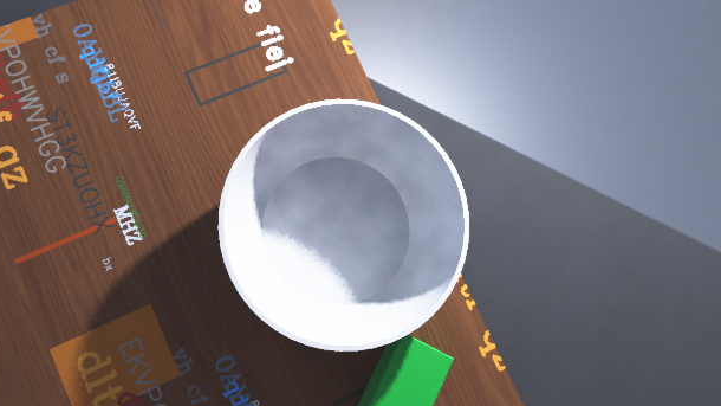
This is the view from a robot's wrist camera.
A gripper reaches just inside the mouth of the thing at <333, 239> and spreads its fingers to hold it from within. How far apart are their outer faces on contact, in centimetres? 14.1 cm
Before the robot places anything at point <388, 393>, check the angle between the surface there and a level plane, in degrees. 0 deg
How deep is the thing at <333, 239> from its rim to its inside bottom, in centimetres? 5.7 cm
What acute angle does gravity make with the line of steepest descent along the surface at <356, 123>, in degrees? 17 deg
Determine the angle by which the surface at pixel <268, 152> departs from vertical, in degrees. 18 deg
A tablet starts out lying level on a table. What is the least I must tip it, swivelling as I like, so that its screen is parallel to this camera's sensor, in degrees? 12 deg
